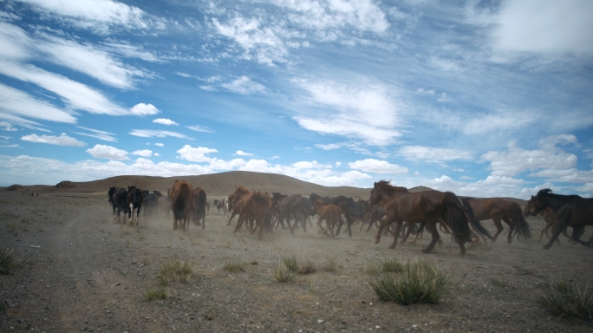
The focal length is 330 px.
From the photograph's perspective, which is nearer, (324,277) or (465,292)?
(465,292)

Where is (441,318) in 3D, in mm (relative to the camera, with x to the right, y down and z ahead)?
(1979, 2073, 4457)

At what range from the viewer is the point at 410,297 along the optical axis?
4.96 meters

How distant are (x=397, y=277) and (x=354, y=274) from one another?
0.93 m

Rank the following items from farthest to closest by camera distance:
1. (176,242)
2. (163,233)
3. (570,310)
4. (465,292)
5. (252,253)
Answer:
(163,233), (176,242), (252,253), (465,292), (570,310)

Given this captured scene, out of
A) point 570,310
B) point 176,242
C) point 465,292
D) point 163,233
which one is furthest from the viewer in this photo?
point 163,233

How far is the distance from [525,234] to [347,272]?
1038 centimetres

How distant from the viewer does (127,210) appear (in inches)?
714

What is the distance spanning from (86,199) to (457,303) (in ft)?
231

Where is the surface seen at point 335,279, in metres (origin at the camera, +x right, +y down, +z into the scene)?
(0.76, 2.22, 6.43)

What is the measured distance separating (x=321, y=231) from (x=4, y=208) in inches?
948

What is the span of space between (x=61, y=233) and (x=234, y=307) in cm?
1136

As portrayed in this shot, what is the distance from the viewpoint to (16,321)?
4.44 m

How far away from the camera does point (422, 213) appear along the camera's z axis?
1056 centimetres

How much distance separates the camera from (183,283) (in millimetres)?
6145

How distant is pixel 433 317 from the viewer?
4.50 m

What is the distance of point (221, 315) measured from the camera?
15.8ft

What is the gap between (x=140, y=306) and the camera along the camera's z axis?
515 cm

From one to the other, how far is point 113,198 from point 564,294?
2283 centimetres

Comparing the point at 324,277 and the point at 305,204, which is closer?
the point at 324,277

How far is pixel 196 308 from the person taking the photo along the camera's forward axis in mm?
5070

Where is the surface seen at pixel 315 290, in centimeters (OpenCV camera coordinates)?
(32, 214, 567)

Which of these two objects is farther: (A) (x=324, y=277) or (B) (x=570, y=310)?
(A) (x=324, y=277)
